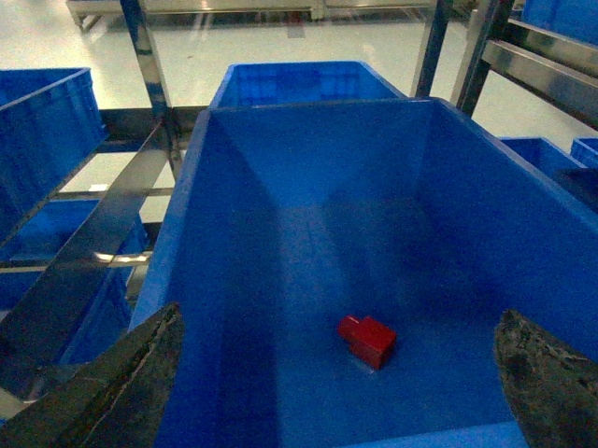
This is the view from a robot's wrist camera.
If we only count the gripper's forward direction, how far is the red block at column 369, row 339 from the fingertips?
Ignoring sideways offset, the red block at column 369, row 339 is ahead of the fingertips along the approach axis by 0.195 metres.

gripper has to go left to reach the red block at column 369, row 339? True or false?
false

